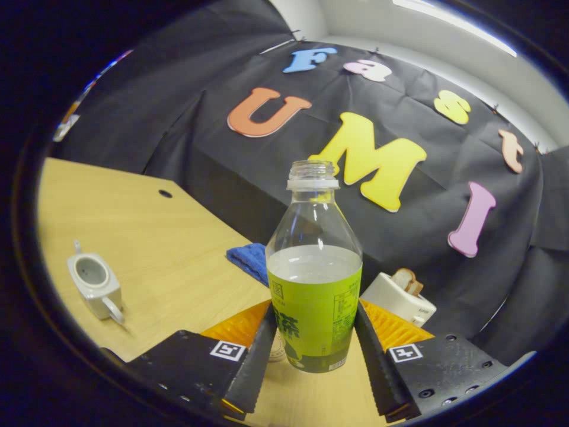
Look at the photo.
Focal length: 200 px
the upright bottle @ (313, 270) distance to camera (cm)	10
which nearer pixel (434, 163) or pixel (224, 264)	pixel (224, 264)
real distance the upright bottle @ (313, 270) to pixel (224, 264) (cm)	37
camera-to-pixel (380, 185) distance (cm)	56
